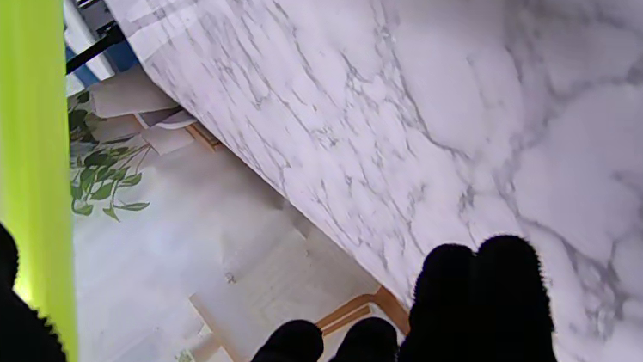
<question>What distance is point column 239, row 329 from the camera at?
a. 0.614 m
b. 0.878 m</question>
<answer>a. 0.614 m</answer>
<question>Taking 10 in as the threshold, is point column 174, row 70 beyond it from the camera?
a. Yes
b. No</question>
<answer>a. Yes</answer>
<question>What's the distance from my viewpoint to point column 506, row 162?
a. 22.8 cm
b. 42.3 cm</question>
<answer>a. 22.8 cm</answer>
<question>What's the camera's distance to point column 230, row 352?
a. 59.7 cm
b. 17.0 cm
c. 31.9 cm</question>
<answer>a. 59.7 cm</answer>
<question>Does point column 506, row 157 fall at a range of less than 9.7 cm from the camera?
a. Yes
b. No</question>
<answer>b. No</answer>
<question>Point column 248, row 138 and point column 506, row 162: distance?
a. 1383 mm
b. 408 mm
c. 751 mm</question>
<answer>b. 408 mm</answer>
